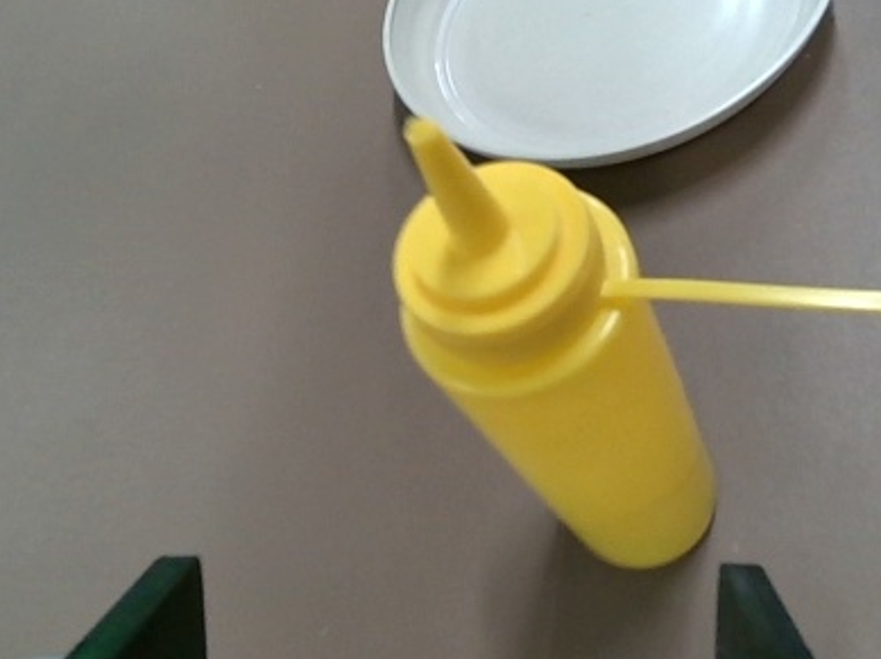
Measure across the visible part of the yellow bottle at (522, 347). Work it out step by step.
True size ≈ 4.2 cm
Edge pixels: (435, 380), (645, 303)
Size in the image = √((645 − 435)² + (380 − 303)²) = 224 px
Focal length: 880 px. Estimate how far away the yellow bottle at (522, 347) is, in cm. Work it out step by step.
Depth = focal length × true size ÷ size in the image = 880 × 4.2 ÷ 224 = 16.5 cm
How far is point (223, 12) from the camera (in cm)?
48.7
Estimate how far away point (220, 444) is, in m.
0.34
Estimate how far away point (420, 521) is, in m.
0.30
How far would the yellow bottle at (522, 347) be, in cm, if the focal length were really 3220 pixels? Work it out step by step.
Depth = focal length × true size ÷ size in the image = 3220 × 4.2 ÷ 224 = 60.4 cm
